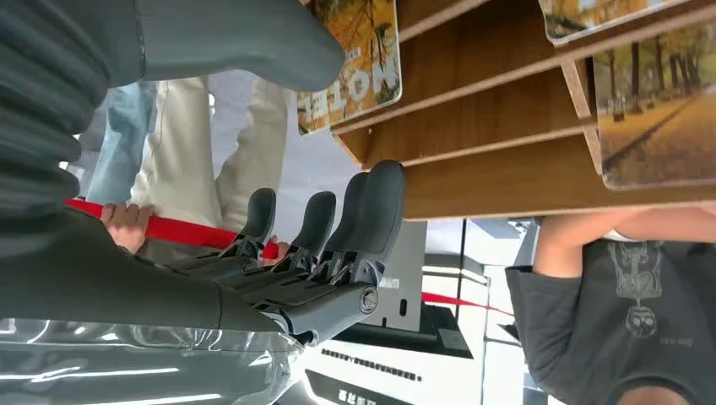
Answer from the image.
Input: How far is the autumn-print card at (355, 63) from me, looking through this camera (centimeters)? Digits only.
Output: 11
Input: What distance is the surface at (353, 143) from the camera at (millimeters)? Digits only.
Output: 154
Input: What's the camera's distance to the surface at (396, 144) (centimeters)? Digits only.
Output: 15
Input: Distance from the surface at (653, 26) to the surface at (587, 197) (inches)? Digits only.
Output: 2
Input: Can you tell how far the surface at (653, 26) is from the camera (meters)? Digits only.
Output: 0.08
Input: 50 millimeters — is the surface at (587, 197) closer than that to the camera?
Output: nope
